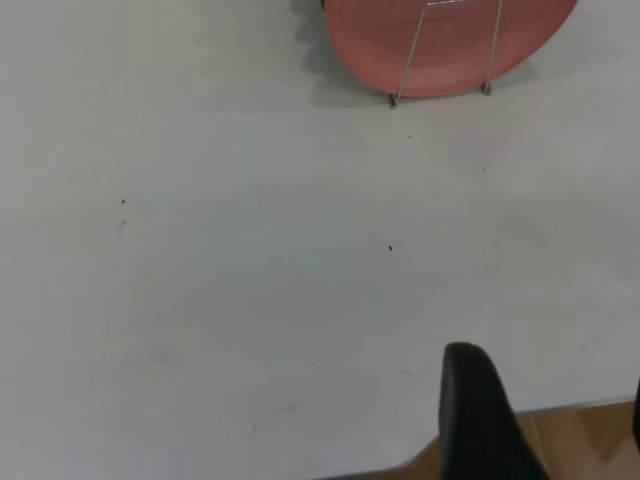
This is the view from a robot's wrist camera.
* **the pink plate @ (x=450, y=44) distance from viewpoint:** 18.5in.
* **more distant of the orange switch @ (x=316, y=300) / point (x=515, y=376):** No orange switch visible.
